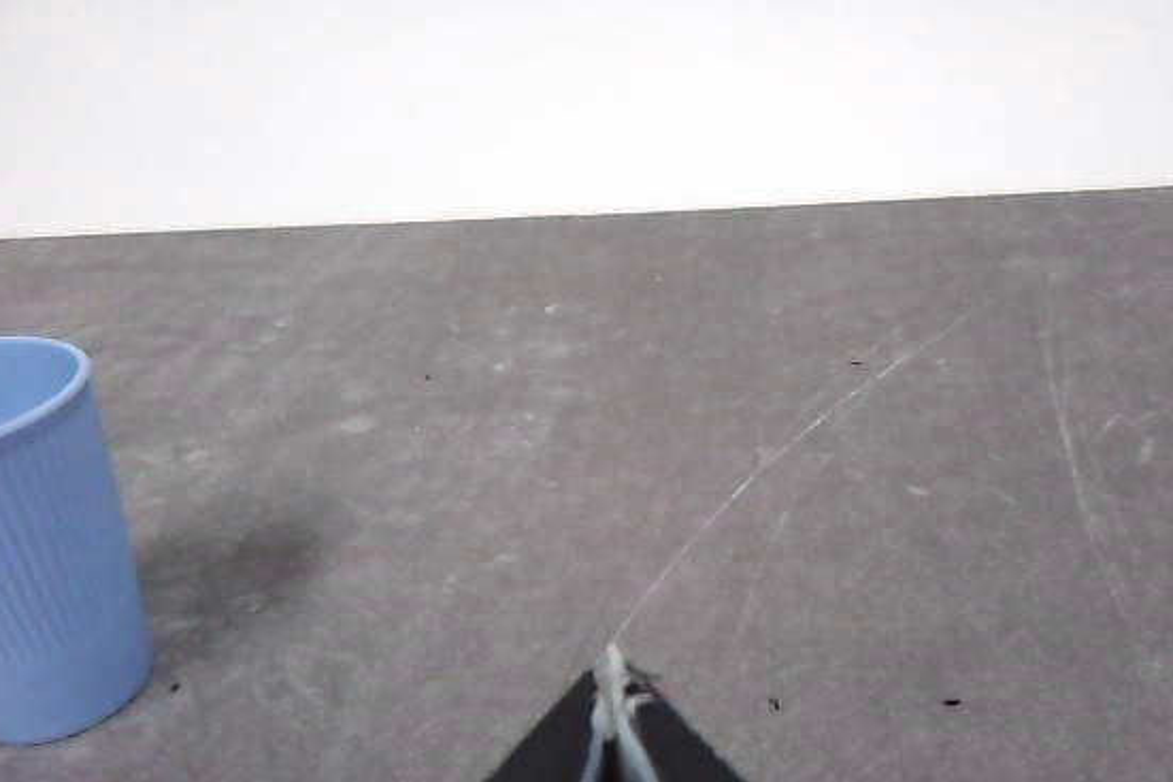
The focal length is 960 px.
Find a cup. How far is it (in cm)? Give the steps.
Pixel: (30, 623)
Edges: (32, 337), (32, 742)
Size in the image = 742 - 337 = 405 px
Physical size: about 12.5 cm
Depth = focal length * physical size / size in the image = 960 * 12.5 / 405 = 29.6 cm
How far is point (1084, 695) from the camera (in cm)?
29.0
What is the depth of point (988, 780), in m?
0.27
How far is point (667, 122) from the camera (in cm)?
70.0
